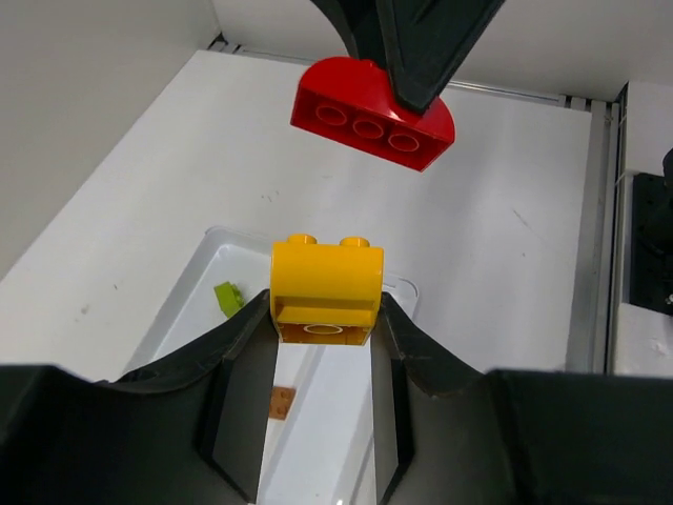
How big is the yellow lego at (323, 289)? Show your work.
Physical size ≈ 3.1 cm
Endpoints: (271, 287), (381, 292)
Size in the image = √((381 - 271)² + (292 - 287)²) = 110 px
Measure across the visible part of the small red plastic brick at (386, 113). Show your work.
Physical size ≈ 6.4 cm
Endpoints: (299, 81), (454, 138)
Size in the image = √((454 - 299)² + (138 - 81)²) = 165 px
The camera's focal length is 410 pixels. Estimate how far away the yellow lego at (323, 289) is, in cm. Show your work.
Depth = focal length × physical size / size in the image = 410 × 3.1 / 110 = 11.6 cm
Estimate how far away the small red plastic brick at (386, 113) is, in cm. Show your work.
Depth = focal length × physical size / size in the image = 410 × 6.4 / 165 = 15.9 cm
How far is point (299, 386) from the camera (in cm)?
43.7
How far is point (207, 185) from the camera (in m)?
0.602
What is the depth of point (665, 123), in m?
0.578
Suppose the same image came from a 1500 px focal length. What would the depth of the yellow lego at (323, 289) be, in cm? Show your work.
Depth = focal length × physical size / size in the image = 1500 × 3.1 / 110 = 42.3 cm
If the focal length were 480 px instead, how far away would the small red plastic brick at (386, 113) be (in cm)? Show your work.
Depth = focal length × physical size / size in the image = 480 × 6.4 / 165 = 18.6 cm
